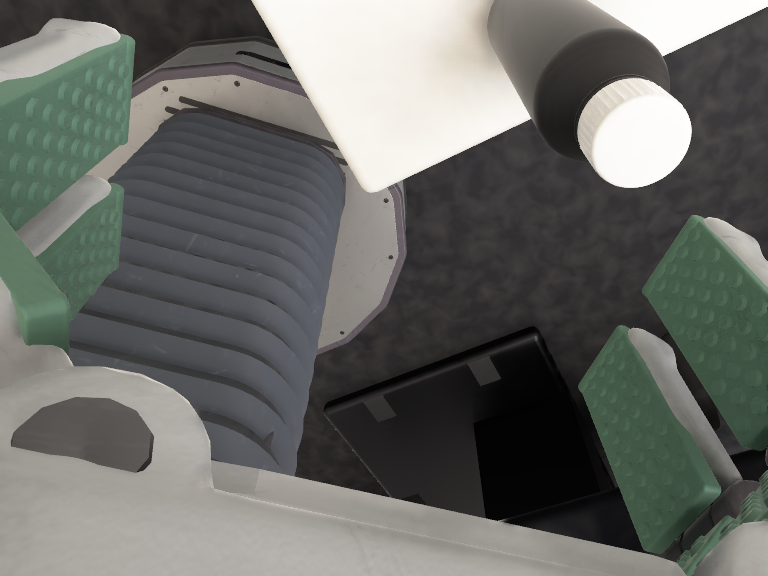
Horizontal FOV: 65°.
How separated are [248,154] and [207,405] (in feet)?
1.545

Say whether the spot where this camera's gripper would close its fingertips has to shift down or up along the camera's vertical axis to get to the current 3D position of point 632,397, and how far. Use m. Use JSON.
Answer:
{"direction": "down", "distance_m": 0.034}

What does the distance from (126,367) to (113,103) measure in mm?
406

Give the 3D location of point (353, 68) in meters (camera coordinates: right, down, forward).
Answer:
(-0.016, -0.115, 0.314)

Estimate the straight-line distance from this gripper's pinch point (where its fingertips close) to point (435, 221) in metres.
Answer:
1.199

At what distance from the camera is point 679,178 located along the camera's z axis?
1.245m

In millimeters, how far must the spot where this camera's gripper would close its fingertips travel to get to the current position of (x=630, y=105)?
74

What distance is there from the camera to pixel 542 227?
1.317 metres

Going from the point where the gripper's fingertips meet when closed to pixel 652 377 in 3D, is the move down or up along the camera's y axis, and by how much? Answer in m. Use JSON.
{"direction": "down", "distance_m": 0.029}

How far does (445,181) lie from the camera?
1262 mm

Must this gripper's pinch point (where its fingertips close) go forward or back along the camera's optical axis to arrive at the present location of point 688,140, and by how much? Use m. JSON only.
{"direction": "forward", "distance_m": 0.028}

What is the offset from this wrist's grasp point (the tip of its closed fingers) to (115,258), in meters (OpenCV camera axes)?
(-0.060, 0.004, 0.001)

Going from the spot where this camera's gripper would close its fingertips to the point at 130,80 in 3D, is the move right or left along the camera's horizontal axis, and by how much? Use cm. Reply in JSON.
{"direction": "left", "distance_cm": 4.8}

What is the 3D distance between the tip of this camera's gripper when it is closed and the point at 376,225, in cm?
91.0

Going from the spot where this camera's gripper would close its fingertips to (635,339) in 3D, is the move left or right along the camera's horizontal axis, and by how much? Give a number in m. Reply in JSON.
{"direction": "right", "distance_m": 0.054}

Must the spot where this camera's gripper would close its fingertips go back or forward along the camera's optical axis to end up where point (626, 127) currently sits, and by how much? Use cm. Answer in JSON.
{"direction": "forward", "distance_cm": 2.7}

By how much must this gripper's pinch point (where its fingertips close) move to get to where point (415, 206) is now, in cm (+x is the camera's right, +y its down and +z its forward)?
(6.6, -16.6, 116.7)

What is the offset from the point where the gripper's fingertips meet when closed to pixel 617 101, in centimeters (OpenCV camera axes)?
(5.8, -3.8, 2.7)

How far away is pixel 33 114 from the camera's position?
79mm

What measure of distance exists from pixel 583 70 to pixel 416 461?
1.606 m
